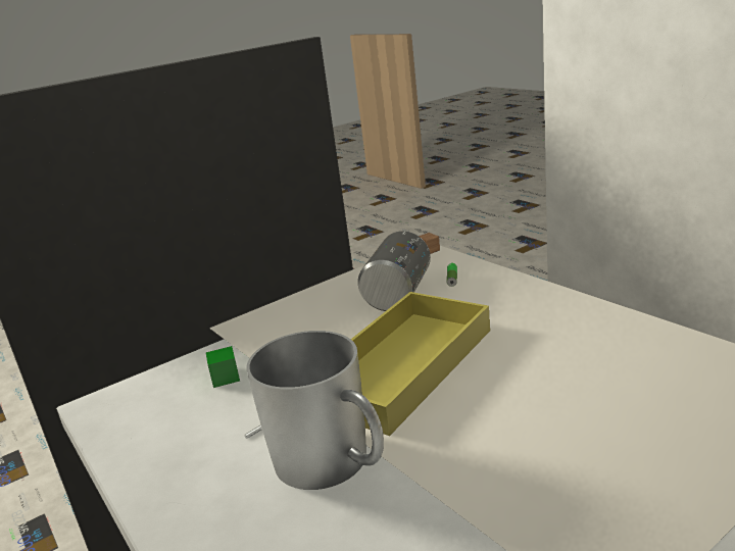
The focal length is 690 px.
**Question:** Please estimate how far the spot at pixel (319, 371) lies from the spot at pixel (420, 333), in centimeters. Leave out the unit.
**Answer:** 20.6

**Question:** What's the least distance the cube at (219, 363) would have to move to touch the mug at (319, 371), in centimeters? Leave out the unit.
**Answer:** 13.7

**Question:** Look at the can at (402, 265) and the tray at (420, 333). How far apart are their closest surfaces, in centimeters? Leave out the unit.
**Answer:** 0.4

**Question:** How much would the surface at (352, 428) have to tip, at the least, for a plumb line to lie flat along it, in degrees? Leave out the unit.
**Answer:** 3

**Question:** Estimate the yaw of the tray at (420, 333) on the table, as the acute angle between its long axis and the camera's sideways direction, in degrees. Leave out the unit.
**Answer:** 55

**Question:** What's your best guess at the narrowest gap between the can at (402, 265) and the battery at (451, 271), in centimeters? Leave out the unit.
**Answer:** 2.7

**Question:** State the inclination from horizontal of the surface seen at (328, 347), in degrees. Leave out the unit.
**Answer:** 89

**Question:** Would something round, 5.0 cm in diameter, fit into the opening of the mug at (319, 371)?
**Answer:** Yes

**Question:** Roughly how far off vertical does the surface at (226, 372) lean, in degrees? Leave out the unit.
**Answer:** 0

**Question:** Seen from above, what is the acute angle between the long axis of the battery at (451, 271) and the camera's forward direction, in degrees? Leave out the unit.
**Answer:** 10

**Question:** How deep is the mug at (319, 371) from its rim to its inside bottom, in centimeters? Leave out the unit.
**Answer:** 10.7

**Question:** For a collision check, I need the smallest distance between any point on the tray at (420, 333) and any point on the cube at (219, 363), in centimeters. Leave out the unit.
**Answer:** 10.4

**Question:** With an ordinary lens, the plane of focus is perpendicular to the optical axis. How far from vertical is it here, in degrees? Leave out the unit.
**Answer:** 24

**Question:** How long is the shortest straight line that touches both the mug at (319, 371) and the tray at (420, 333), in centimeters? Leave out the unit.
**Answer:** 1.0

